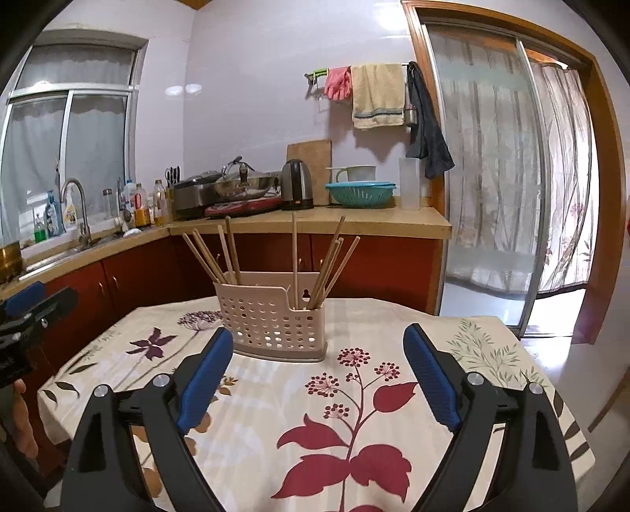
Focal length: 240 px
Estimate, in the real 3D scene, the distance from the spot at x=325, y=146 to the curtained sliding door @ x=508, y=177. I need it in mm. 1093 millimetres
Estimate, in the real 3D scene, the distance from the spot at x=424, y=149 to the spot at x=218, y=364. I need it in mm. 1103 millimetres
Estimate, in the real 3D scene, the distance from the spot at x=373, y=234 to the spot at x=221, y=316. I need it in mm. 451 millimetres
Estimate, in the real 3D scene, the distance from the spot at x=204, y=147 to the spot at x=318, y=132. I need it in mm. 864 millimetres
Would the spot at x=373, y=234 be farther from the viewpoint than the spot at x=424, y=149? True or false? false
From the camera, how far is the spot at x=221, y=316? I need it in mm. 562 millimetres
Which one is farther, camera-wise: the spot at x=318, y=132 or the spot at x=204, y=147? the spot at x=204, y=147
